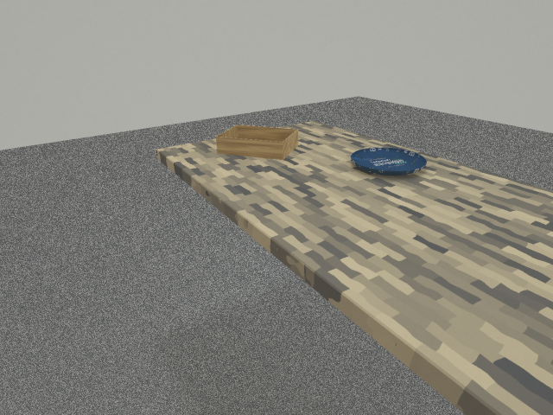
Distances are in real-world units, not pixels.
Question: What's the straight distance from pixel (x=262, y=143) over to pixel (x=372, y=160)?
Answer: Around 261 mm

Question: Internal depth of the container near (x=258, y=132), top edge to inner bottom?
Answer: Around 41 mm

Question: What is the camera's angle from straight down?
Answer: Around 64 deg

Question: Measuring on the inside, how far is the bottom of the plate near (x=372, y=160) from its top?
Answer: Around 17 mm

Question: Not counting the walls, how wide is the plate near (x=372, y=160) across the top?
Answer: Around 158 mm

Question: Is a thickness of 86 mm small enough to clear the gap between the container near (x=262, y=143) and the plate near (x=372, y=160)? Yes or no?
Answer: Yes

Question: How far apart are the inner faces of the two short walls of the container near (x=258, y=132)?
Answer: Around 170 mm

